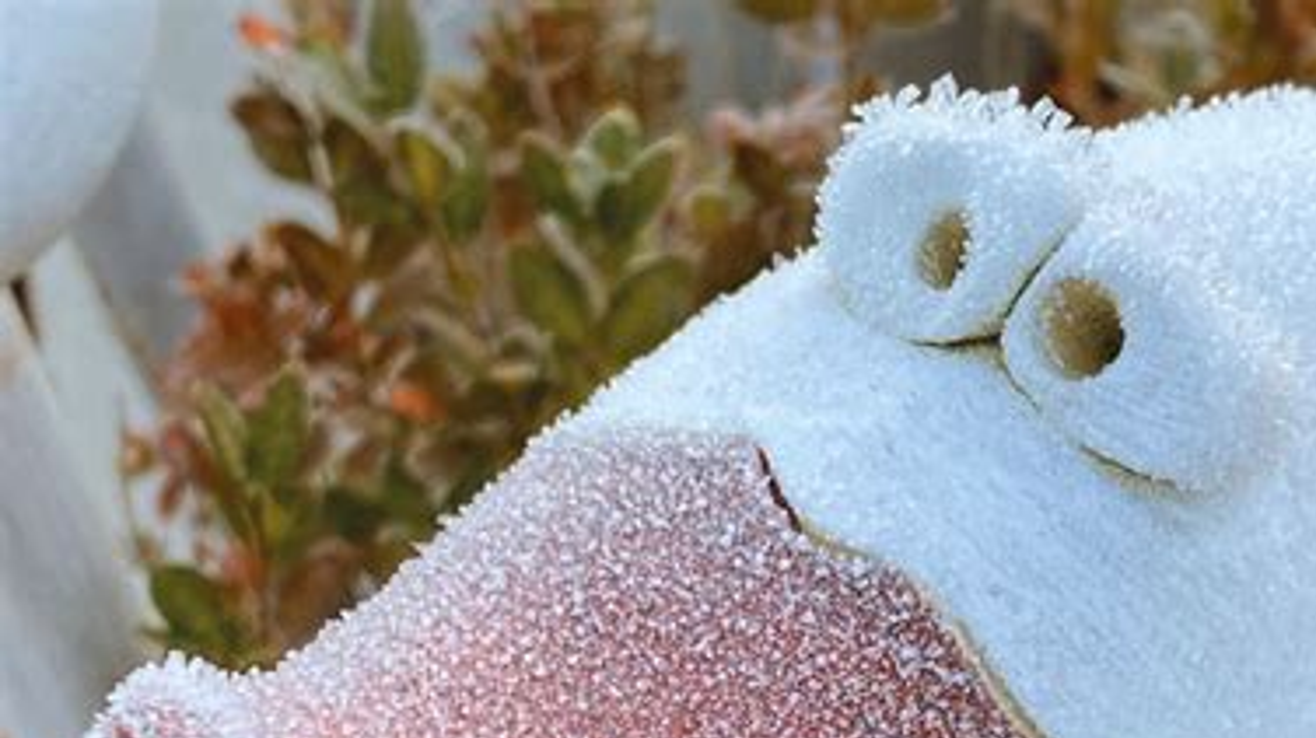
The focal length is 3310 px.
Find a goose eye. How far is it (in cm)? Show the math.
Location: (1146, 358)
Edge pixels: (1037, 274), (1268, 452)
Size in pixels = sqrt((1268 - 1037)**2 + (452 - 274)**2) = 292 px
Physical size ~ 2.6 cm
Distance = focal length * physical size / size in pixels = 3310 * 2.6 / 292 = 29.5 cm
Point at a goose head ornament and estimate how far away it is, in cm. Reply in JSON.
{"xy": [992, 662], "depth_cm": 30.9}
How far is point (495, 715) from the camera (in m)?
0.320
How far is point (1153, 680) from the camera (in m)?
0.308
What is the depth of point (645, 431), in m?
0.331
